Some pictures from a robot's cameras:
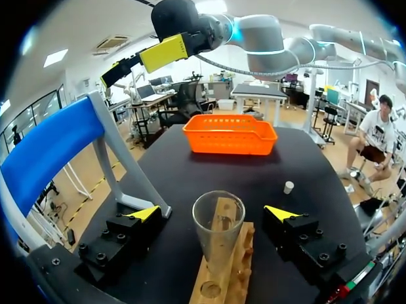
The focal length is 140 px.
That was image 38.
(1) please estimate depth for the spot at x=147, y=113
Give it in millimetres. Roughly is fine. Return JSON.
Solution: {"answer_mm": 2542}
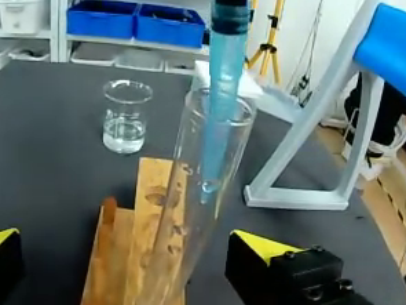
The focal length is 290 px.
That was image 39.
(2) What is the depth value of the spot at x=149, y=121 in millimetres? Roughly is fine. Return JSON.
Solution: {"answer_mm": 462}
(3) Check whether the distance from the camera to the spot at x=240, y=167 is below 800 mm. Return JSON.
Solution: {"answer": true}
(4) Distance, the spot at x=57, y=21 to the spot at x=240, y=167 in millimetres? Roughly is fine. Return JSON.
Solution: {"answer_mm": 1645}
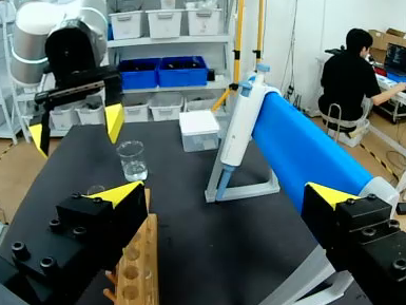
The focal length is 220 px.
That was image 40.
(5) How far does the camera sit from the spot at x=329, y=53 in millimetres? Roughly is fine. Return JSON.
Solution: {"answer_mm": 1903}
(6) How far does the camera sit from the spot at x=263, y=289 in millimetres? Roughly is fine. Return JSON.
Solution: {"answer_mm": 297}
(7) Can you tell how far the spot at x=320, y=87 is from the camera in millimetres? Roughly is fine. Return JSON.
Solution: {"answer_mm": 2481}
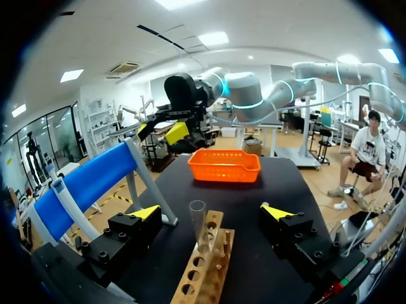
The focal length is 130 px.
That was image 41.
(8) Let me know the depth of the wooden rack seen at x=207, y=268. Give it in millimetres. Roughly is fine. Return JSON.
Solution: {"answer_mm": 176}
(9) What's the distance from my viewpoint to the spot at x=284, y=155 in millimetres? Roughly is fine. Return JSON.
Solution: {"answer_mm": 2158}
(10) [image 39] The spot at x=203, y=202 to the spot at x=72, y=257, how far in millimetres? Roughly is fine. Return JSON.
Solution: {"answer_mm": 204}
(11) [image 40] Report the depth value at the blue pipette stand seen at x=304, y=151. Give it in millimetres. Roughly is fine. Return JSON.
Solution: {"answer_mm": 184}
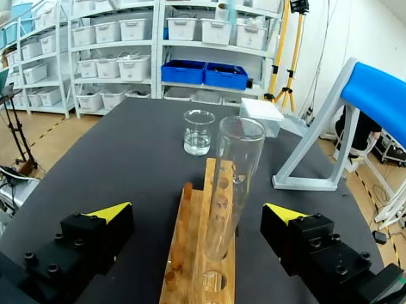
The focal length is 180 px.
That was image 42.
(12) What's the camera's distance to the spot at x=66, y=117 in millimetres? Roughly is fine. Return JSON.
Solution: {"answer_mm": 1988}
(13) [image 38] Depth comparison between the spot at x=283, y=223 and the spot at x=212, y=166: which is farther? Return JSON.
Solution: {"answer": "spot at x=212, y=166"}
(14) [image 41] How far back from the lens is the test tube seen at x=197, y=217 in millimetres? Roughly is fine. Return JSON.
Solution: {"answer_mm": 161}
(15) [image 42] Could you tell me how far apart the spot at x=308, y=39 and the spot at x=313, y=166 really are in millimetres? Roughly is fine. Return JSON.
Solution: {"answer_mm": 2242}
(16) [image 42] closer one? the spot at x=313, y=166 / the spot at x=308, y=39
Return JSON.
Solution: {"answer": "spot at x=313, y=166"}
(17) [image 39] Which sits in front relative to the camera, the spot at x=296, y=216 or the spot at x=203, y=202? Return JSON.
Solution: {"answer": "spot at x=203, y=202"}
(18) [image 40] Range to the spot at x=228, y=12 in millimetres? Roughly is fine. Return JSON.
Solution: {"answer_mm": 1869}
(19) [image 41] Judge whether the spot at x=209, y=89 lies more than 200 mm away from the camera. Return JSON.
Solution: {"answer": true}
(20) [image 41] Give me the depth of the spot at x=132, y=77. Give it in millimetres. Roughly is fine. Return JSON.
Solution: {"answer_mm": 3686}
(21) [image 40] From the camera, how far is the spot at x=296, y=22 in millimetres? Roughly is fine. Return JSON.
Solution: {"answer_mm": 2061}
